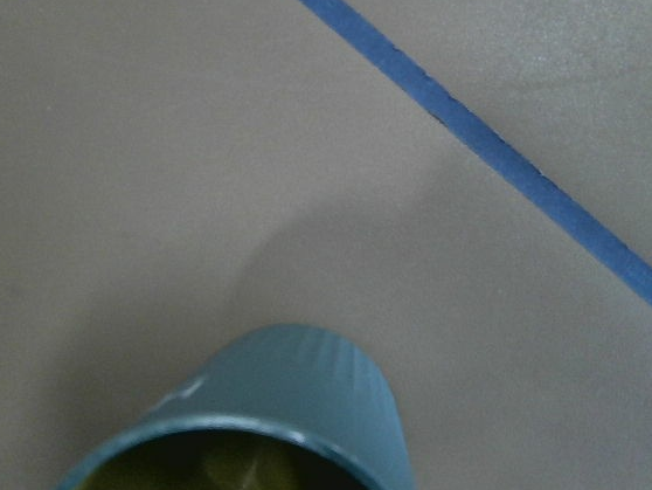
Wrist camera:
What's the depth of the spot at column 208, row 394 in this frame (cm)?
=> 14.1 cm or so.
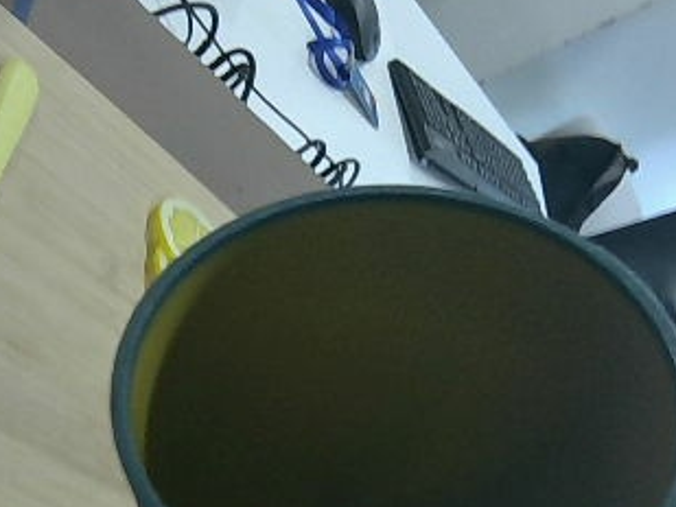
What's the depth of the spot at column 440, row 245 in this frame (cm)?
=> 16.6 cm or so.
